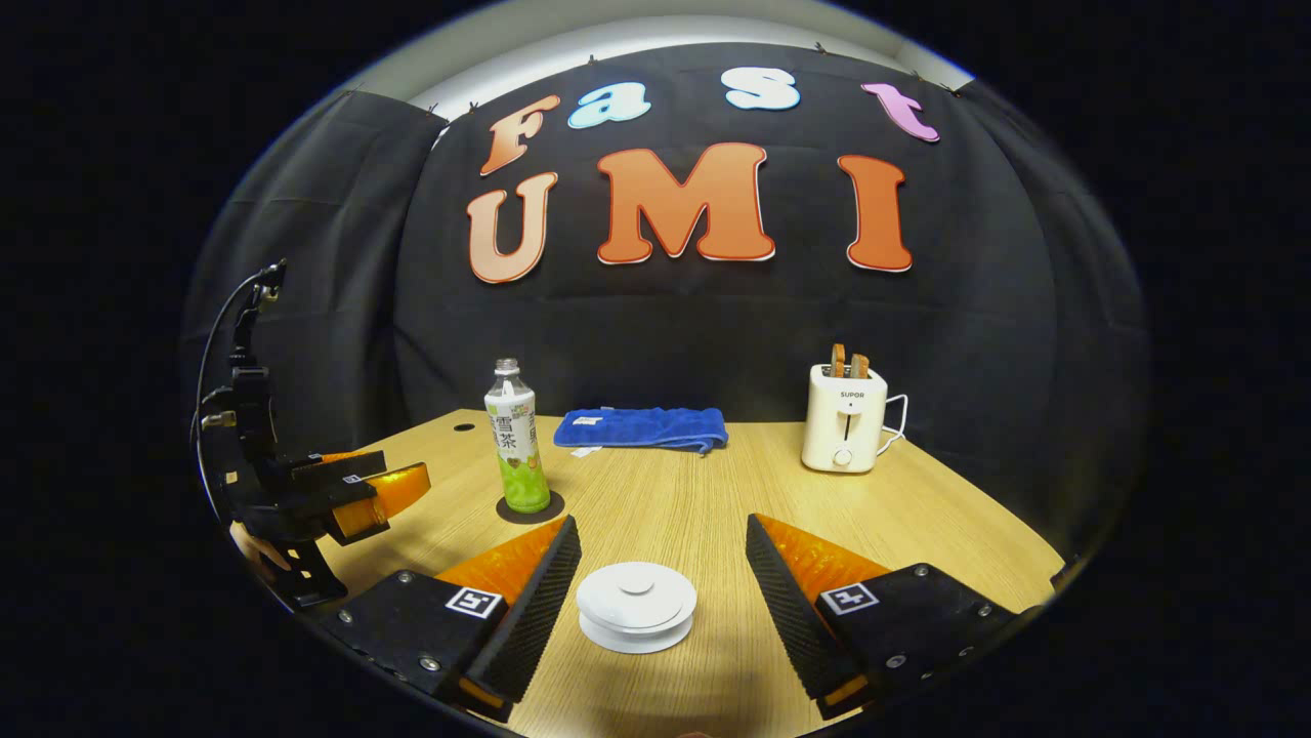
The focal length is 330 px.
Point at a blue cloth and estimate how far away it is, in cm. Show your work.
Location: (667, 428)
Opposite edges: (556, 431), (725, 431)
Size in the image = 725 − 556 = 169 px
Real size ≈ 32.2 cm
Distance = focal length × real size ÷ size in the image = 330 × 32.2 ÷ 169 = 62.9 cm
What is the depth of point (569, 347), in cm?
71.3
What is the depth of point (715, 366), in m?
0.655
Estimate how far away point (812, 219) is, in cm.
53.8
